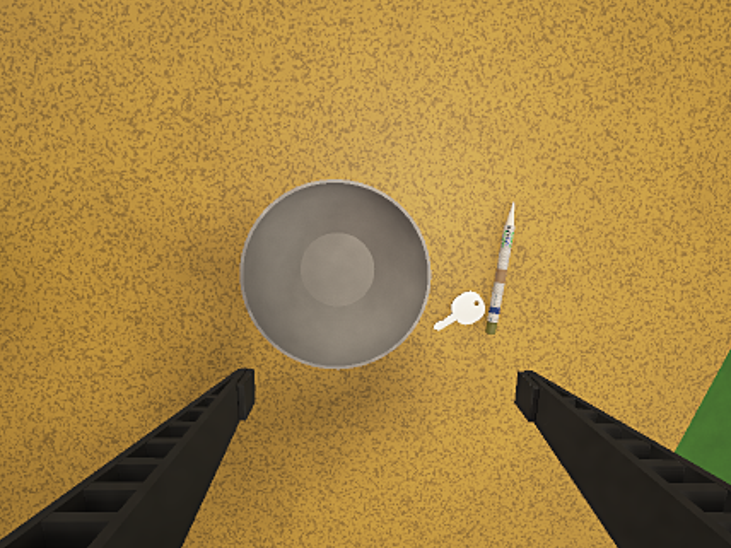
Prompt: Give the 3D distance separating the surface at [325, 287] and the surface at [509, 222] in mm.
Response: Approx. 144mm

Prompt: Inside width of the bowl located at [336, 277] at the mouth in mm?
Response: Approx. 116mm

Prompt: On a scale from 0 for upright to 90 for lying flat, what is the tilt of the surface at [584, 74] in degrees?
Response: Approx. 90°

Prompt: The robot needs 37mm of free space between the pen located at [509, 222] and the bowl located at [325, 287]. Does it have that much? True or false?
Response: True

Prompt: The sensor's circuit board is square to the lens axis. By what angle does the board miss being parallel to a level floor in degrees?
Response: Approx. 7°

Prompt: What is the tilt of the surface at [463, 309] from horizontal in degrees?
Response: Approx. 1°

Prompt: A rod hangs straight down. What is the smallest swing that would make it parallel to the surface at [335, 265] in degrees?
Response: Approx. 90°

